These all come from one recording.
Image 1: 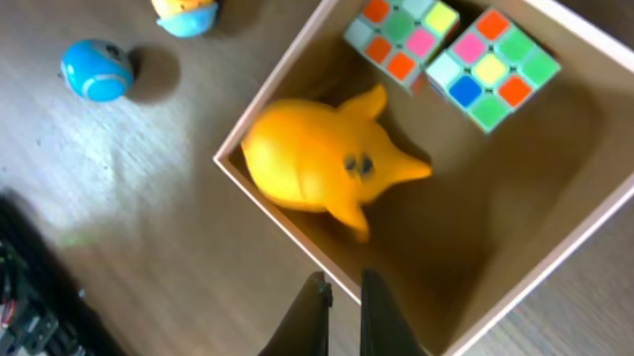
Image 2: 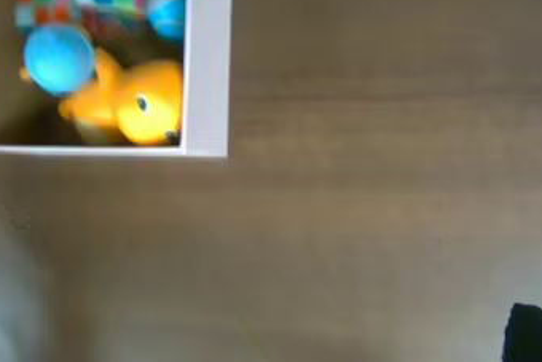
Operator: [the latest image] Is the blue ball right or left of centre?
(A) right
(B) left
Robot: (B)
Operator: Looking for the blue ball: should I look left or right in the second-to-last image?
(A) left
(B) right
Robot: (A)
